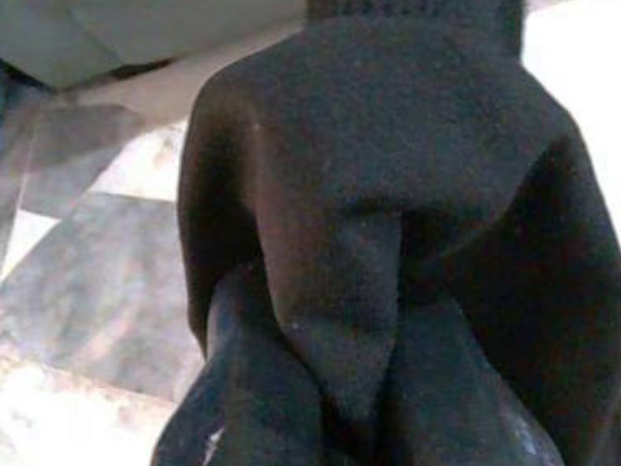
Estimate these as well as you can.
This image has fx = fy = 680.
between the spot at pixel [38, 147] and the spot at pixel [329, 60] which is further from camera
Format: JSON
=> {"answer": "spot at pixel [38, 147]"}
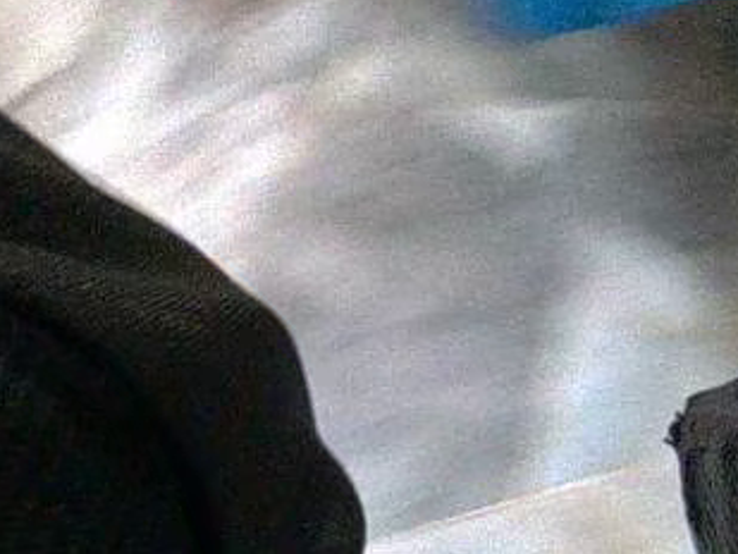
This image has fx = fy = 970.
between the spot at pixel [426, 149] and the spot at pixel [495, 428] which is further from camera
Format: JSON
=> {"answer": "spot at pixel [426, 149]"}
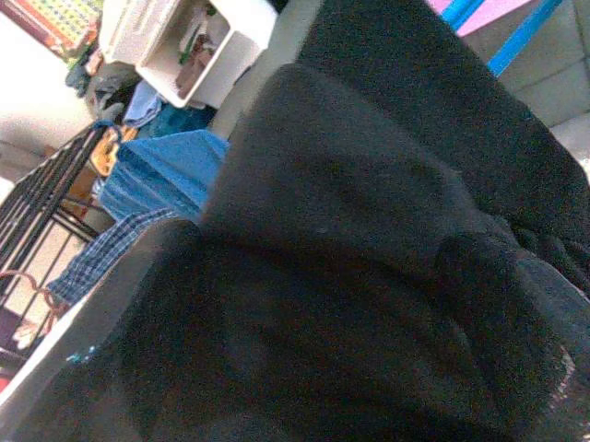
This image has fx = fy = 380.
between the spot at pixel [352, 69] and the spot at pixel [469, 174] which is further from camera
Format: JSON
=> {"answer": "spot at pixel [469, 174]"}
